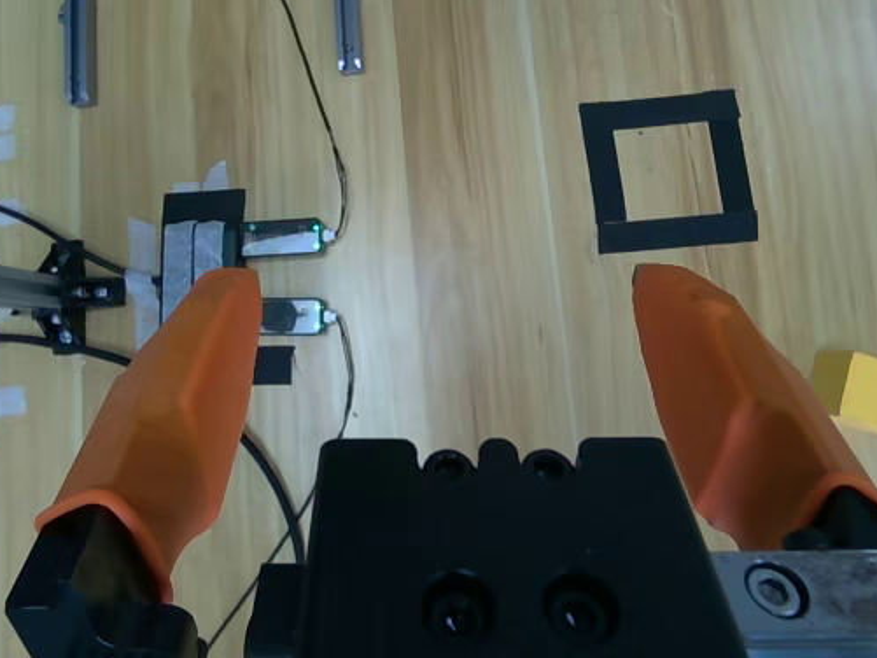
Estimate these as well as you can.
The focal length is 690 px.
the black tape square at [715, 107] physical width:
10.1 cm.
